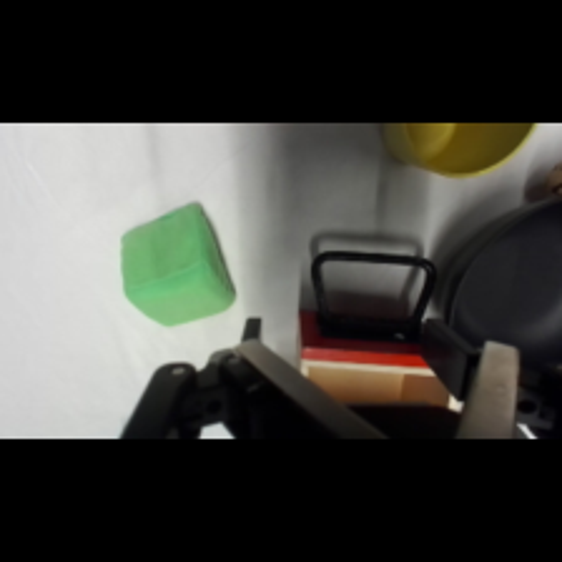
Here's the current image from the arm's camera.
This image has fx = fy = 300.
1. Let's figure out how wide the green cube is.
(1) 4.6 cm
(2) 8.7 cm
2
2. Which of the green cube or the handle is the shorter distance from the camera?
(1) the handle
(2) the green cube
2
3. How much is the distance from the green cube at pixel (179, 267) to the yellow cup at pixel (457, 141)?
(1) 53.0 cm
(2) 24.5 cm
2
